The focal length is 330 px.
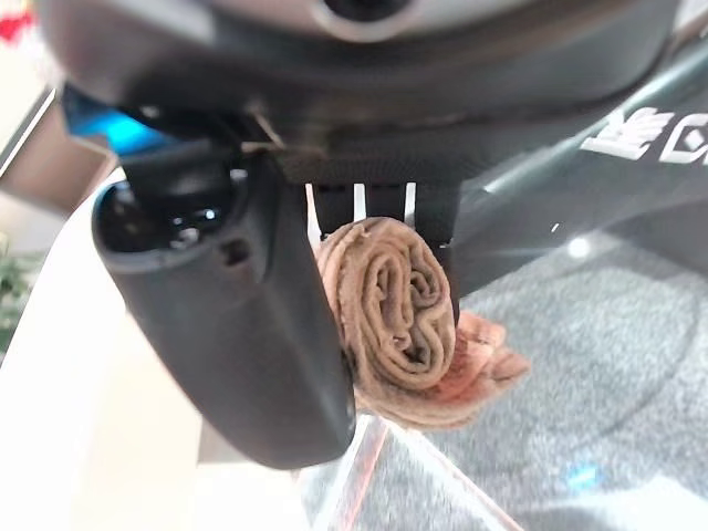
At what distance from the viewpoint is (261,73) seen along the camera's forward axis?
46 mm

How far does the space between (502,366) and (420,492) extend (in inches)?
18.72

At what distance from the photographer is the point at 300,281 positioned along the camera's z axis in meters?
0.073

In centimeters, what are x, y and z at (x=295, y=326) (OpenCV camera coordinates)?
(-1.2, 1.2, 7.3)

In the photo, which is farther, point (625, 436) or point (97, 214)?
point (625, 436)

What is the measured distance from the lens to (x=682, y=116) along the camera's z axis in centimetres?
13.6

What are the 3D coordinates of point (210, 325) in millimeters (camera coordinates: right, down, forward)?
(-28, 10, 67)

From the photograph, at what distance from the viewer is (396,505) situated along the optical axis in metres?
0.493

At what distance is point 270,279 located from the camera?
0.065 m

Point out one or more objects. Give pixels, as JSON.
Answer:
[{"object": "bunched cloth", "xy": [398, 315]}]

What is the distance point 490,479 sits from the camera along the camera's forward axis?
458 mm

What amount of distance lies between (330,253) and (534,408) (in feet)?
1.636

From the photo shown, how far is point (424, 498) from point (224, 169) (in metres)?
0.556

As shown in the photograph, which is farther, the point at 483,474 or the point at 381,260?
the point at 483,474

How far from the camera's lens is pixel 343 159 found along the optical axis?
6.4 centimetres

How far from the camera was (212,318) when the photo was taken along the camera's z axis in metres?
0.066

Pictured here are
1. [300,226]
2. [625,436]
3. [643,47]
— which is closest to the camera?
[643,47]

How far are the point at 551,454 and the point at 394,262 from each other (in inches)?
19.49
